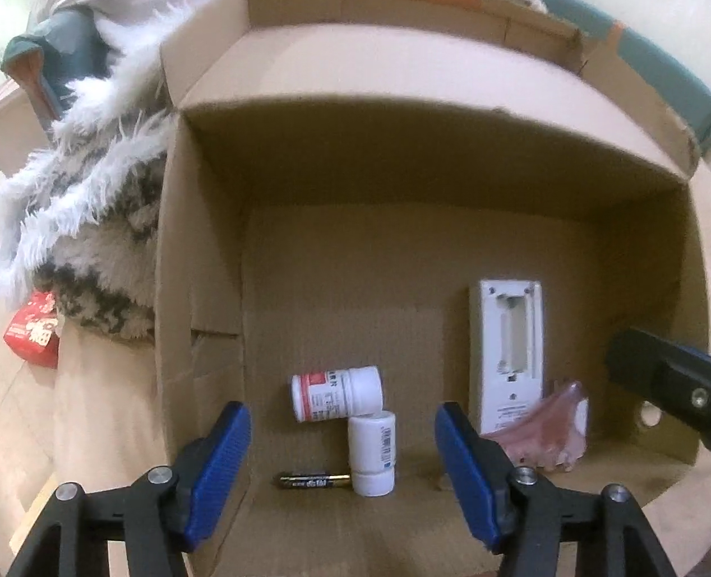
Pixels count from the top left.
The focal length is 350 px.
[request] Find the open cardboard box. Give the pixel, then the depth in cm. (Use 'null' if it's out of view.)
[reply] [200, 326], 12.8 centimeters
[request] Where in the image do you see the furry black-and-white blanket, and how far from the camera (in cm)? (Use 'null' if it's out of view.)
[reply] [88, 225], 16.6 centimeters
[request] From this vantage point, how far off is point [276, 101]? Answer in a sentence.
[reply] Point [276, 101] sits 10.9 centimeters from the camera.
